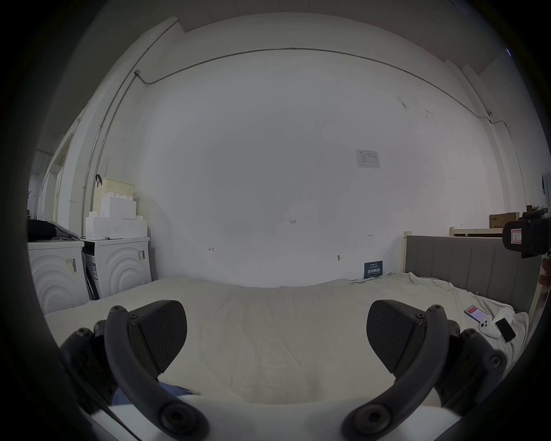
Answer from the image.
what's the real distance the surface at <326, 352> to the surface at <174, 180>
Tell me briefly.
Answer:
Just about 1.597 metres.
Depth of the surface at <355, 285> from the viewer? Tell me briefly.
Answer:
Looks like 0.958 metres.
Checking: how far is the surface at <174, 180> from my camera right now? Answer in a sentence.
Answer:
It's about 1.263 metres away.
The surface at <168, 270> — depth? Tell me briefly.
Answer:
Close to 1.220 metres.
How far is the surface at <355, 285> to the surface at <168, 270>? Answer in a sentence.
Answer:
I'd say 1.528 metres.
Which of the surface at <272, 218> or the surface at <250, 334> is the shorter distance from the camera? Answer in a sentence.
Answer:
The nearer one is the surface at <250, 334>.
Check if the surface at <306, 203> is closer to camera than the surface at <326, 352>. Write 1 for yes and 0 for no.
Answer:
0
